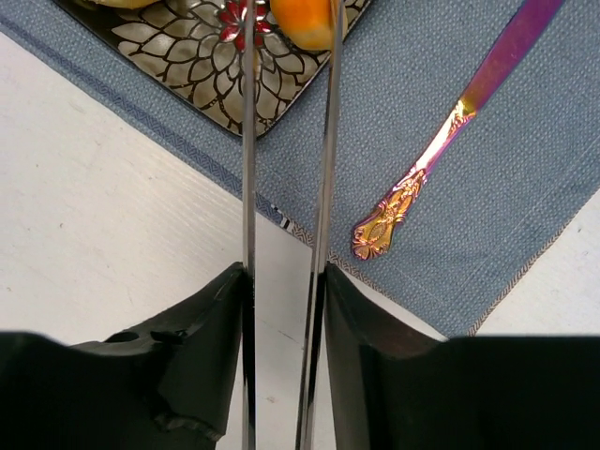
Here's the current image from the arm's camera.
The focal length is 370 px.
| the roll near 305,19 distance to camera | 167 mm |
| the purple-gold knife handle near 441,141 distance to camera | 218 mm |
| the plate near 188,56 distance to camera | 203 mm |
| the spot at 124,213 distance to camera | 242 mm |
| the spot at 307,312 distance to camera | 250 mm |
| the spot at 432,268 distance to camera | 237 mm |
